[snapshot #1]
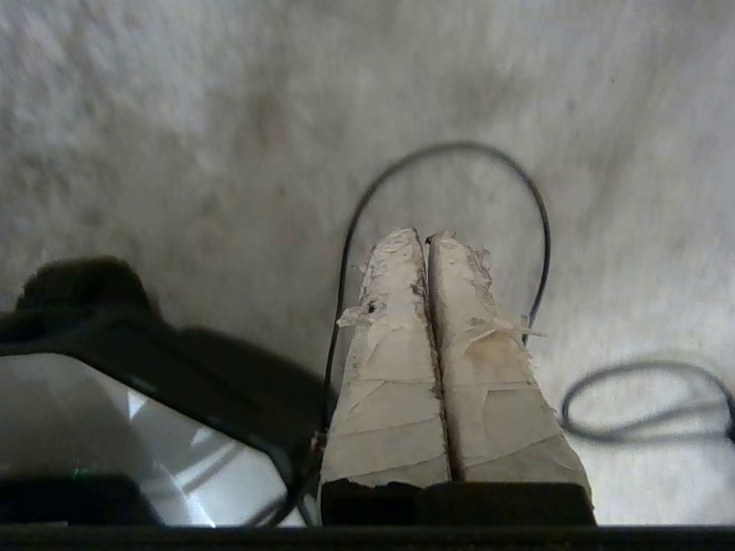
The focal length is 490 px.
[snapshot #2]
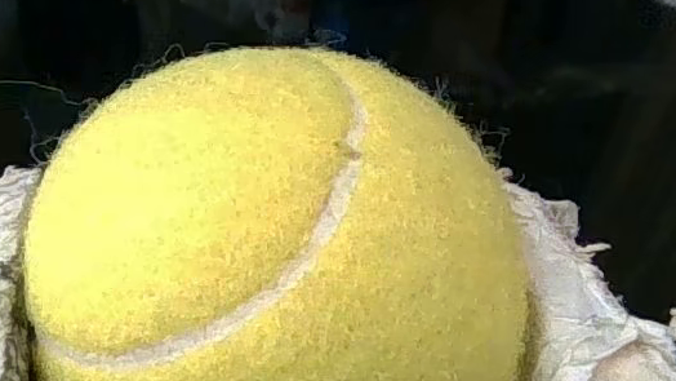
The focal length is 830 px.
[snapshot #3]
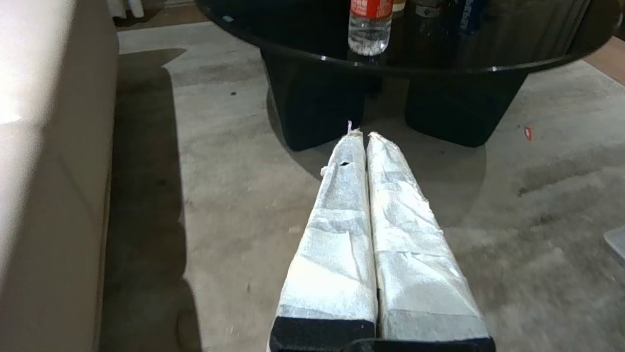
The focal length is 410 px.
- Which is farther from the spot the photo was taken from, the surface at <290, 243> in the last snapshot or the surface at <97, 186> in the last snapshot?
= surface at <290, 243> in the last snapshot
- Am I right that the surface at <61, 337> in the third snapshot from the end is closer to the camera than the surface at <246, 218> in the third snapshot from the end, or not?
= yep
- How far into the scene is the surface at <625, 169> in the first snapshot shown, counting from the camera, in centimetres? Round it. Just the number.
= 49
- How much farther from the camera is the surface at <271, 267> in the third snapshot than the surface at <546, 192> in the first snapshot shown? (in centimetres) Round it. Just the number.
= 38
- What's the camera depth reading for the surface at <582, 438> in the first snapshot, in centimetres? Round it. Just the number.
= 61
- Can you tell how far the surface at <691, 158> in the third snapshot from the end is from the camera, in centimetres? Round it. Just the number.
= 48
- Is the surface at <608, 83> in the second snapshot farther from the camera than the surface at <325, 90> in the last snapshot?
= nope
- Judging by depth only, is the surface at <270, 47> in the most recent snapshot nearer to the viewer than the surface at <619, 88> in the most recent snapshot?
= yep
